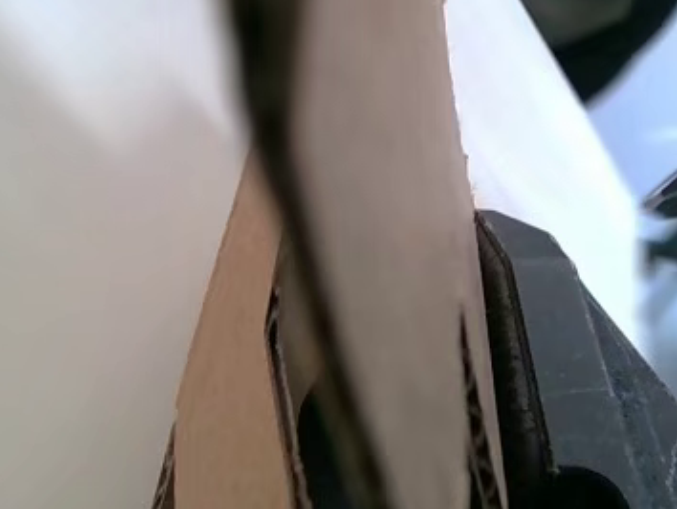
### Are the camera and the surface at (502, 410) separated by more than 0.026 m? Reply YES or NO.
YES

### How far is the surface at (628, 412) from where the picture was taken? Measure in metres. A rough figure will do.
The camera is 0.06 m from the surface at (628, 412).

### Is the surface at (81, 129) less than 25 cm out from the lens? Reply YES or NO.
YES

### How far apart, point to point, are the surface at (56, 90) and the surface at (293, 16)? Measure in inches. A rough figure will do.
Just about 4 in.

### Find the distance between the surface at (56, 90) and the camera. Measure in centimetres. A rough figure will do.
Maybe 16 cm.

